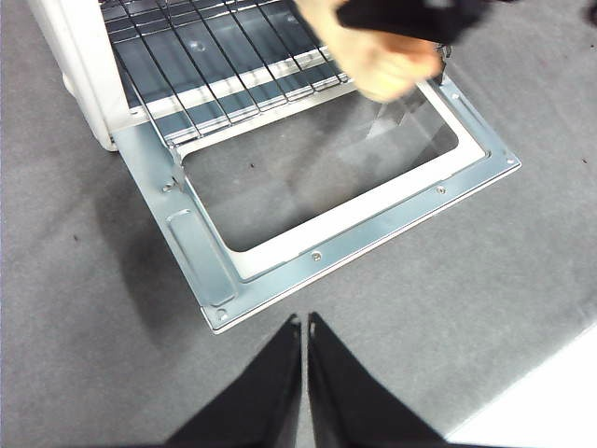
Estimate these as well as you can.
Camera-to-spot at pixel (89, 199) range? Looks like 32.7cm.
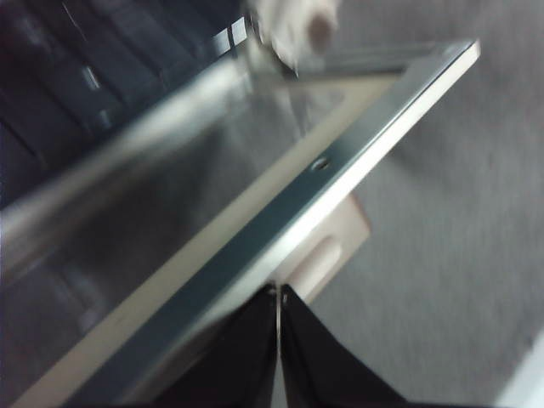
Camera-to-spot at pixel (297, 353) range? Looks like 8.2cm.
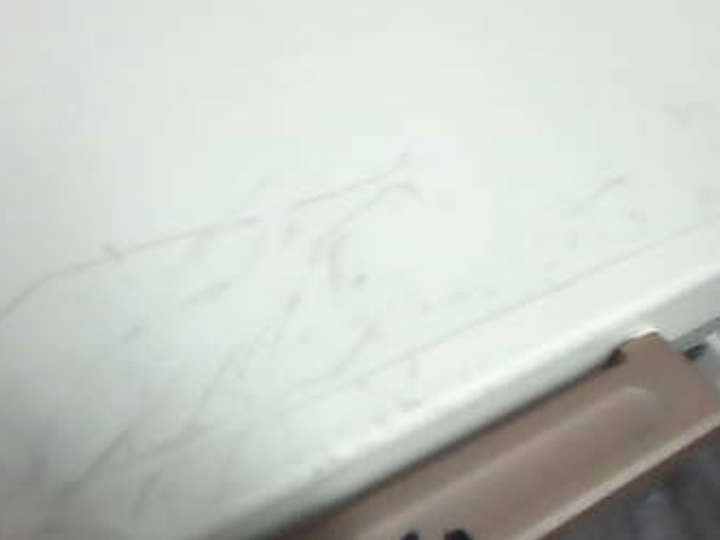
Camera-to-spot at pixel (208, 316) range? Looks like 18.2cm.
